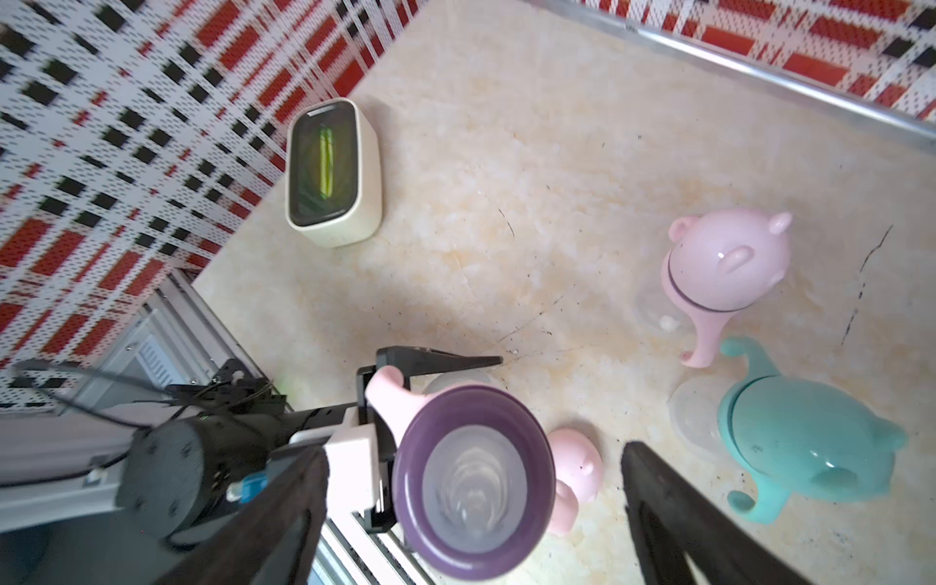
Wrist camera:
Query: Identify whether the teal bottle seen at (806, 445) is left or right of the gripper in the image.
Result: right
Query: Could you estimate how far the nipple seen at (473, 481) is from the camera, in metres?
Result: 0.118
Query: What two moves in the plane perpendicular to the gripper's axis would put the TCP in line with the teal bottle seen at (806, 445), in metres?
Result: right 0.193, down 0.074
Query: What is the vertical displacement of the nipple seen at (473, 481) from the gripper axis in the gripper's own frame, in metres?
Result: down 0.024
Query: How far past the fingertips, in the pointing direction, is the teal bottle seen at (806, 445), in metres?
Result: 0.071
